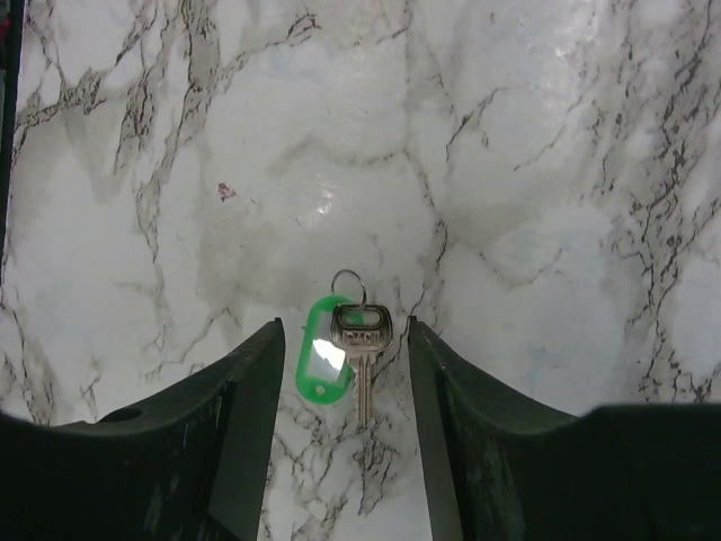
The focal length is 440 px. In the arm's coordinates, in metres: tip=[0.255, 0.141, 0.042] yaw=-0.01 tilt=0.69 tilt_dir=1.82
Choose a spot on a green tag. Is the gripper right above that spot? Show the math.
Green tag: pixel (323, 374)
Spot straight below the gripper: (362, 308)
Error right in the picture ≈ -0.018 m
Error up in the picture ≈ -0.030 m
Picture right, in the arm's axes = (cos(yaw), sin(yaw)) = (cos(-0.01), sin(-0.01)) = (1.000, -0.010)
Picture up, in the arm's axes = (-sin(yaw), cos(yaw)) = (0.010, 1.000)
Move = error right * picture right + error up * picture up = -0.018 * (1.000, -0.010) + (-0.030) * (0.010, 1.000) = (-0.018, -0.030) m
Goal = tip + move = (0.255, 0.141) + (-0.018, -0.030) = (0.237, 0.111) m
Length of the move = sqrt((-0.018)^2 + (-0.030)^2) = 0.035 m
Lined up (within 0.02 m)? 0.035 >= 0.02, so no
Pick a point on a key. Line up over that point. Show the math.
Key: pixel (364, 340)
Spot straight below the gripper: (362, 308)
Error right in the picture ≈ 0.001 m
Error up in the picture ≈ -0.012 m
Picture right, in the arm's axes = (cos(yaw), sin(yaw)) = (cos(-0.01), sin(-0.01)) = (1.000, -0.010)
Picture up, in the arm's axes = (-sin(yaw), cos(yaw)) = (0.010, 1.000)
Move = error right * picture right + error up * picture up = 0.001 * (1.000, -0.010) + (-0.012) * (0.010, 1.000) = (0.001, -0.012) m
Goal = tip + move = (0.255, 0.141) + (0.001, -0.012) = (0.256, 0.129) m
Length of the move = sqrt(0.001^2 + (-0.012)^2) = 0.012 m
Already lined up (within 0.02 m)? 0.012 < 0.02, so yes
